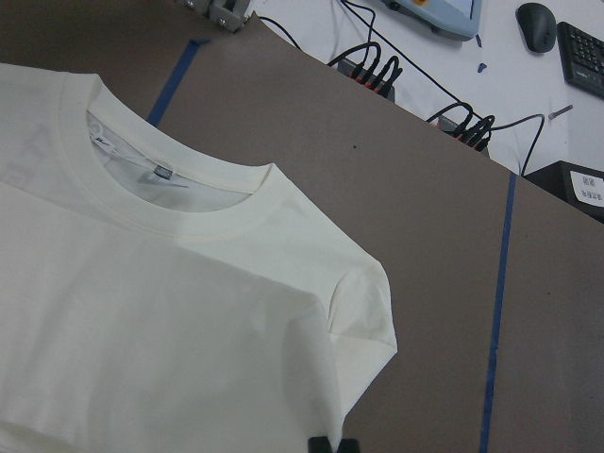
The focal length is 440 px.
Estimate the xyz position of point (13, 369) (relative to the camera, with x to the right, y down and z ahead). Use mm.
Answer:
(-187, 91, 284)

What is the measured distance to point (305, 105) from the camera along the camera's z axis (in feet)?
1.466

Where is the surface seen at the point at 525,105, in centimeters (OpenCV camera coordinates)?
(39.3, -21.9, 77.4)

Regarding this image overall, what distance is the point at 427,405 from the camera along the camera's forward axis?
41.0cm

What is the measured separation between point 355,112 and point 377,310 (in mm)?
210

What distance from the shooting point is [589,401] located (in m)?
0.498

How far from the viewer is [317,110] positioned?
0.452m

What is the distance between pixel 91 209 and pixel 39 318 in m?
0.086

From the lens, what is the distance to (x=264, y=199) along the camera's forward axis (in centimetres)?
39.8

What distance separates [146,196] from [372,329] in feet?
0.758

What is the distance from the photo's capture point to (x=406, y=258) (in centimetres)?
44.7

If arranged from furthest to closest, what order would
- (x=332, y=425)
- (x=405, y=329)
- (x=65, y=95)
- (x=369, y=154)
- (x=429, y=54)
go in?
(x=429, y=54)
(x=369, y=154)
(x=405, y=329)
(x=65, y=95)
(x=332, y=425)

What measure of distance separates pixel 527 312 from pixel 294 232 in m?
0.291

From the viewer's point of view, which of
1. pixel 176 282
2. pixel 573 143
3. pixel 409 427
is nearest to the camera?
pixel 176 282

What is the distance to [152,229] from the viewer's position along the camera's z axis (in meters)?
0.350

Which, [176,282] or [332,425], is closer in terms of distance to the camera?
[332,425]

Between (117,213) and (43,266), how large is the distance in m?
0.064

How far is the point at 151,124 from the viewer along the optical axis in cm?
37.4

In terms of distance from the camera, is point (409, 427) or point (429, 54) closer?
point (409, 427)

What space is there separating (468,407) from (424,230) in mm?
179

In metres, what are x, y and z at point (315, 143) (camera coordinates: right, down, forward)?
(0.013, -0.085, 0.439)

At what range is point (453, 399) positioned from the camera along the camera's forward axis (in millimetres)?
423
